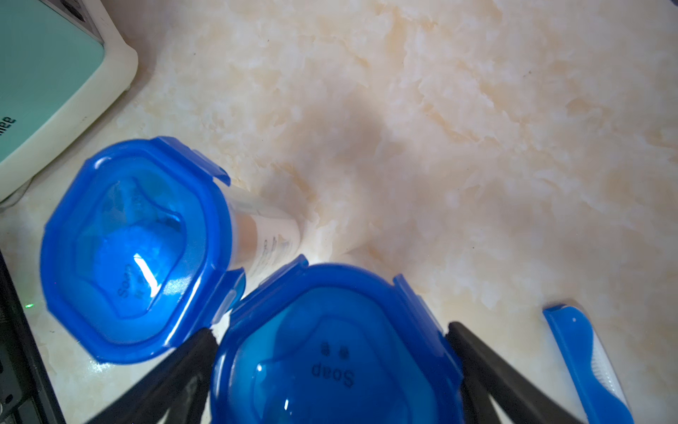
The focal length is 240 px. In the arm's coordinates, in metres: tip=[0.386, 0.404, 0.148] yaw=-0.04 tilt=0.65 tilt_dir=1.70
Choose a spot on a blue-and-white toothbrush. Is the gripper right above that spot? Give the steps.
Blue-and-white toothbrush: pixel (587, 366)
Where the gripper would land: (331, 339)
Offset right in the picture: about 0.187 m
Offset up in the picture: about -0.050 m
Picture right, in the arm's axes = (cos(yaw), sin(yaw)) = (cos(-0.04), sin(-0.04)) = (0.999, -0.040)
Picture up, in the arm's axes = (-sin(yaw), cos(yaw)) = (0.040, 0.999)
Move = offset right * picture right + offset up * picture up = 0.187 * (0.999, -0.040) + (-0.050) * (0.040, 0.999) = (0.185, -0.057) m
New position = tip + move = (0.386, 0.404) + (0.185, -0.057) = (0.571, 0.347) m
Length of the move = sqrt(0.185^2 + (-0.057)^2) = 0.194 m
Lined up (within 0.02 m)? 0.194 >= 0.02, so no
